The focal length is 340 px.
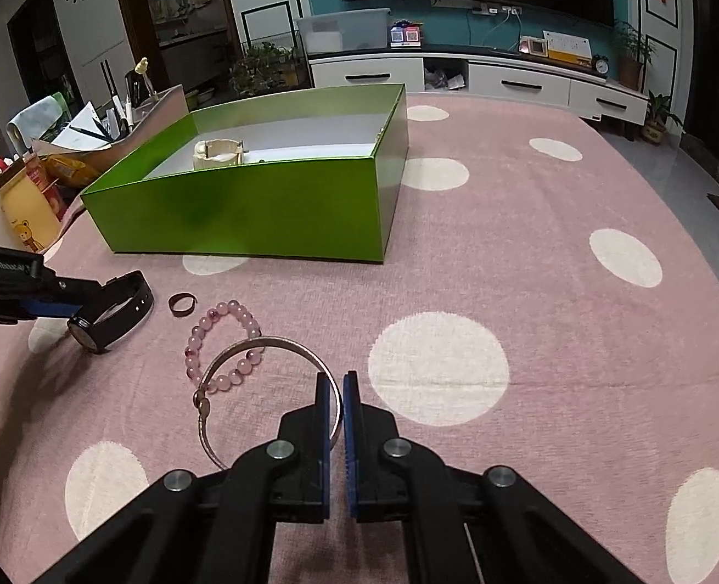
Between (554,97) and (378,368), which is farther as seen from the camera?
(554,97)

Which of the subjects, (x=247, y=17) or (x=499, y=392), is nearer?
(x=499, y=392)

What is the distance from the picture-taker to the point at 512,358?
0.163 metres

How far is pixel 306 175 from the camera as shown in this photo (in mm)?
181

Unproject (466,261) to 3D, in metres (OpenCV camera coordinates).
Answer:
(0.071, -0.020, 0.216)

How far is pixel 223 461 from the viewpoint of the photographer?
137mm

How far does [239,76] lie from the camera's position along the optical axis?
5.318 feet

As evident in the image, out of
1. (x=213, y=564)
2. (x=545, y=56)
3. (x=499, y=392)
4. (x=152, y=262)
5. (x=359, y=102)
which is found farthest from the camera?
(x=545, y=56)

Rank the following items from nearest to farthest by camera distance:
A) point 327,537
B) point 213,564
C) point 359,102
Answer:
point 213,564
point 327,537
point 359,102

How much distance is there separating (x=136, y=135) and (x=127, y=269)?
30.5cm

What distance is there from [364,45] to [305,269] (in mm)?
1771

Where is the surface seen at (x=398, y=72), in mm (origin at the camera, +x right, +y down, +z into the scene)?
(220, -1148, 1499)

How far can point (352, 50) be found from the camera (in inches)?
57.49

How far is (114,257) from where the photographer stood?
0.889ft

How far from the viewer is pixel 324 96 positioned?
12.79 inches

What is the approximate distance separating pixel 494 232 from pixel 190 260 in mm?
238

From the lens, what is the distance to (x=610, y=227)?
0.230 m

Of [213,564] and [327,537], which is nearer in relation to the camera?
[213,564]

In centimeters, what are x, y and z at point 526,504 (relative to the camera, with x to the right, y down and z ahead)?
(3.7, 4.6, 5.6)

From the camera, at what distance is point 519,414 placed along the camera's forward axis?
14.1cm

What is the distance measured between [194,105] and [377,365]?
353.2 cm

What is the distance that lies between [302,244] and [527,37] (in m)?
2.147

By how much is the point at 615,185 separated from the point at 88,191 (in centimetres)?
54.0
